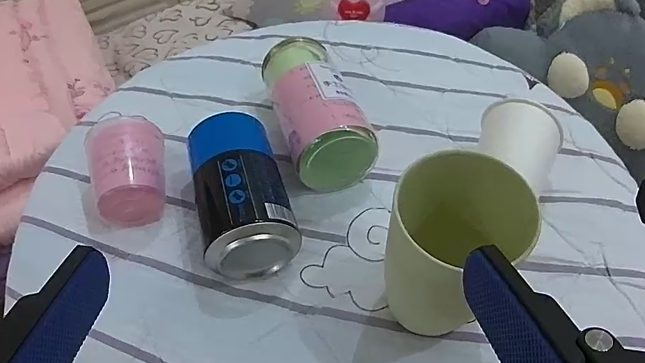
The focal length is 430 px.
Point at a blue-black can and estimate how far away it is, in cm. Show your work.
Pixel: (241, 197)
Edges: (194, 201), (285, 187)
Size in the image = √((285 − 194)² + (201 − 187)²) = 92 px
Actual size ≈ 6.2 cm
Distance = focal length × actual size ÷ size in the image = 430 × 6.2 ÷ 92 = 29.0 cm
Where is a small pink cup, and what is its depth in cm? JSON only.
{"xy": [126, 173], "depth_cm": 30.1}
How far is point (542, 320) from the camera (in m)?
0.070
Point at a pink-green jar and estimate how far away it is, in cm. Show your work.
Pixel: (321, 113)
Edges: (280, 126), (354, 100)
Size in the image = √((354 − 280)² + (126 − 100)²) = 78 px
Actual size ≈ 6.1 cm
Distance = focal length × actual size ÷ size in the image = 430 × 6.1 ÷ 78 = 33.6 cm
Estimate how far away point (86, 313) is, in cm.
9.2
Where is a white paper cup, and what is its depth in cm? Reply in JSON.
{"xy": [519, 138], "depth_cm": 27.9}
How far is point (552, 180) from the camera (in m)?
0.315
